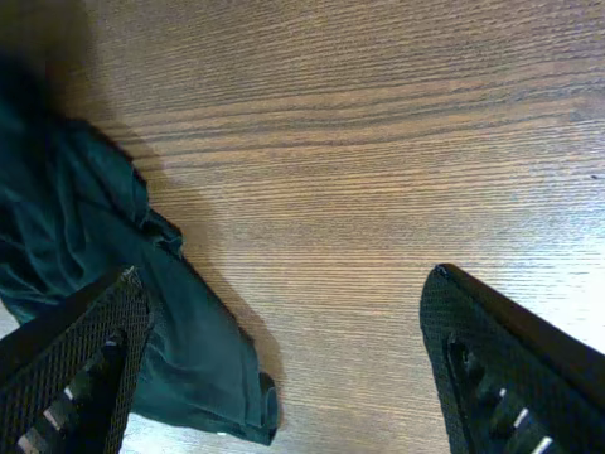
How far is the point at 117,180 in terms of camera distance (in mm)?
278

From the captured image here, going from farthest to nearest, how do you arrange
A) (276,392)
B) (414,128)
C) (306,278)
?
(276,392)
(306,278)
(414,128)

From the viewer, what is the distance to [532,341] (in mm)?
67

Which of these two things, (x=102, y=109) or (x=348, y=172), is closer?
(x=348, y=172)

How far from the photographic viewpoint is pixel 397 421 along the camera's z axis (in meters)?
0.274

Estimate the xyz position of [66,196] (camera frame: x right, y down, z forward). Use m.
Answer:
(-0.167, -0.022, 0.280)

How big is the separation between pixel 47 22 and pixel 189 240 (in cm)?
18.4

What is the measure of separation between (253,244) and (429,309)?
18.4 cm

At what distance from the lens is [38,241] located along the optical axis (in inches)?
11.55

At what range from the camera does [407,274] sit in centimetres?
24.6

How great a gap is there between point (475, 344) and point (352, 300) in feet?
0.600

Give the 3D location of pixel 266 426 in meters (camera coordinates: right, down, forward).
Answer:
(-0.027, 0.149, 0.303)

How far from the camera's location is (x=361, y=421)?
0.283 metres

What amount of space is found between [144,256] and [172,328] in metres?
0.054

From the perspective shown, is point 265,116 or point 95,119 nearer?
point 265,116

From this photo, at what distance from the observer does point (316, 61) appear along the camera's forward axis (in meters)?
0.229

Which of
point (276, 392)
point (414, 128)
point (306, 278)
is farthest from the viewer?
point (276, 392)

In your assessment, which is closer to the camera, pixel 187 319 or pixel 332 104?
pixel 332 104

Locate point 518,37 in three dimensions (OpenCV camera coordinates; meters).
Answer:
(0.103, -0.091, 0.198)

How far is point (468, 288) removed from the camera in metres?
0.083

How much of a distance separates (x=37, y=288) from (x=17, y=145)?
0.365 ft

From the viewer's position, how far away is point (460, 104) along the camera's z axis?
0.213 meters

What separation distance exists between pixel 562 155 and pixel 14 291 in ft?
1.274
